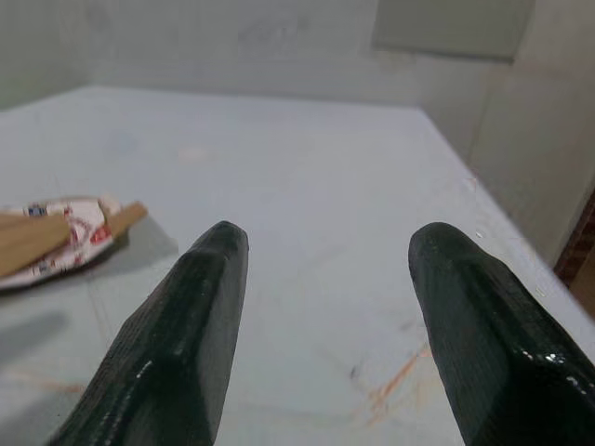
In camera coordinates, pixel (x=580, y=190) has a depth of 91.4 cm.
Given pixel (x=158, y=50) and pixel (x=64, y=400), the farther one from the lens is pixel (x=158, y=50).
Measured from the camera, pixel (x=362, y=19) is 81.9 cm away.
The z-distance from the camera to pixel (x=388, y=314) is 26.6 cm.
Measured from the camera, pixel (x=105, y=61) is 88.1 cm away.
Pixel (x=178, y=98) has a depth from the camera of 84.8 cm.
